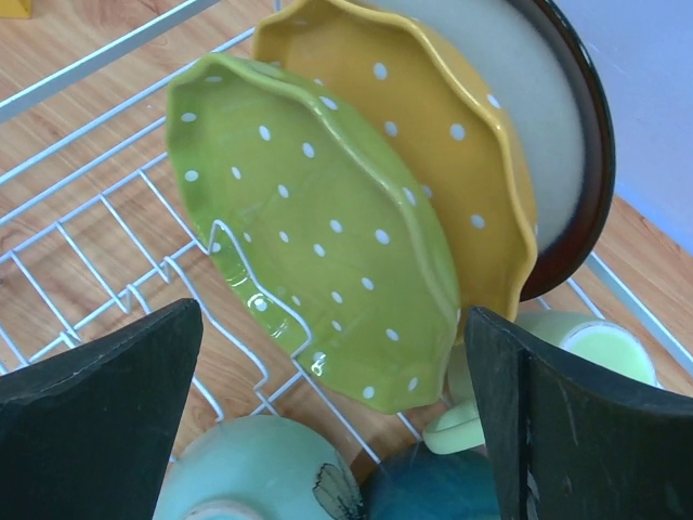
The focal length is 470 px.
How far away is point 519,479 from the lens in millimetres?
99

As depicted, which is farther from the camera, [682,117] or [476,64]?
[682,117]

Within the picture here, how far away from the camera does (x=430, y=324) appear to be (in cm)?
19.4

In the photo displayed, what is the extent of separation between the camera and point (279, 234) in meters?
0.25

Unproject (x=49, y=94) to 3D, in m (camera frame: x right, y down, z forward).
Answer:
(-0.144, -0.080, 0.222)

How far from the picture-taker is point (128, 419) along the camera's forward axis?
10.3 cm

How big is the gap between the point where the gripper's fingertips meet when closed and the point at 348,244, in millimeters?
67

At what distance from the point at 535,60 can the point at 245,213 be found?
16.5 cm

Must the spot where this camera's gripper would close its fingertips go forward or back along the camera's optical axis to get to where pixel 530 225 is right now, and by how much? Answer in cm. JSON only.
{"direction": "forward", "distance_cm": 2.8}

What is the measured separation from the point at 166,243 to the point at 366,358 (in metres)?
0.16

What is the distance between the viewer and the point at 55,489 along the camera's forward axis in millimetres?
79

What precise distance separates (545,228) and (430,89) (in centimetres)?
8.7

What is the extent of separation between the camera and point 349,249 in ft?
0.70

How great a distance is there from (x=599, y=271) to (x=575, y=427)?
0.35 meters

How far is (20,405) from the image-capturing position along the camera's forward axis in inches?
2.77

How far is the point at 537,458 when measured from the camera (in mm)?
89

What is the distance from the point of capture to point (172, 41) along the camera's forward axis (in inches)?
13.97

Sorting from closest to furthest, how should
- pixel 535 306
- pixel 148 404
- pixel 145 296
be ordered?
pixel 148 404
pixel 145 296
pixel 535 306

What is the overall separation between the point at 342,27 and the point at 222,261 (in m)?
0.16

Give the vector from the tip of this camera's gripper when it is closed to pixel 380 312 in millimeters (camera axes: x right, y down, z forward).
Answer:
(21, 8, 74)

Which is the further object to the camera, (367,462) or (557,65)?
(367,462)

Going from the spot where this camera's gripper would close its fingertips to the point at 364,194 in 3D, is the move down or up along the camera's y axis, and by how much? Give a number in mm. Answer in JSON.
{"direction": "up", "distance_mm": 43}

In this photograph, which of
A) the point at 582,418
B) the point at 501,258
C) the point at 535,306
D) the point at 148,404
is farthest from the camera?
the point at 535,306

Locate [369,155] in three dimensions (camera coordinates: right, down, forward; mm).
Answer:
(8, -35, 154)

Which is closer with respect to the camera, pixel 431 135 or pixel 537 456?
pixel 537 456

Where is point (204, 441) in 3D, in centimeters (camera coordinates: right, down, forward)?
(-7.7, 9.7, 25.0)
